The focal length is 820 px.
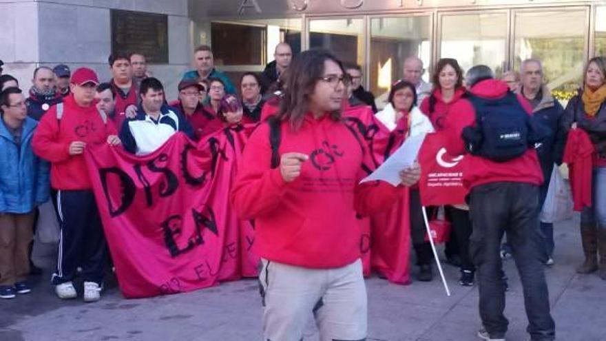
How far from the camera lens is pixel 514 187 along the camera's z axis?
5.35 m

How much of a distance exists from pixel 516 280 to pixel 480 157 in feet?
7.53

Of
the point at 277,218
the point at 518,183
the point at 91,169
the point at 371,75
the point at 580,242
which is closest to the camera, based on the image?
the point at 277,218

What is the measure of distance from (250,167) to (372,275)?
13.0ft

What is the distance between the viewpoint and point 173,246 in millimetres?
7258

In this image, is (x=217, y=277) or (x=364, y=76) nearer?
(x=217, y=277)

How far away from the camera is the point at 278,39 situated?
12742mm

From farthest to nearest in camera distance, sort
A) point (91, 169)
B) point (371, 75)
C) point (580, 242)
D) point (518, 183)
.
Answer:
1. point (371, 75)
2. point (580, 242)
3. point (91, 169)
4. point (518, 183)

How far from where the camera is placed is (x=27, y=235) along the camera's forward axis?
7.27 metres

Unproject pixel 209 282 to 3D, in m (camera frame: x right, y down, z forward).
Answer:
(-0.82, 0.98, 7.24)

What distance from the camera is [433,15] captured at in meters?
11.5

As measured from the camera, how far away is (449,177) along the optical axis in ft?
23.8

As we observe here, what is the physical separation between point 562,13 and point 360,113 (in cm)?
493

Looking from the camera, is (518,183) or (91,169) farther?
(91,169)

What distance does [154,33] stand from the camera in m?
12.5

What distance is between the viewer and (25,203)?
7012 mm

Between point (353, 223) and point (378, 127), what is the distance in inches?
106

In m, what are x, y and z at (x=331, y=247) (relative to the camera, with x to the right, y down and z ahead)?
(0.13, 0.35, 3.79)

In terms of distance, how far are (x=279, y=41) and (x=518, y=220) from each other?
7.93 meters

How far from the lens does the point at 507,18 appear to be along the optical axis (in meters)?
11.0

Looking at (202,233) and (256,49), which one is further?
(256,49)

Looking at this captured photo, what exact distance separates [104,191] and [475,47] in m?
6.28

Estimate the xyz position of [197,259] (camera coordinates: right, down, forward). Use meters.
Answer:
(-0.93, 0.79, 7.29)
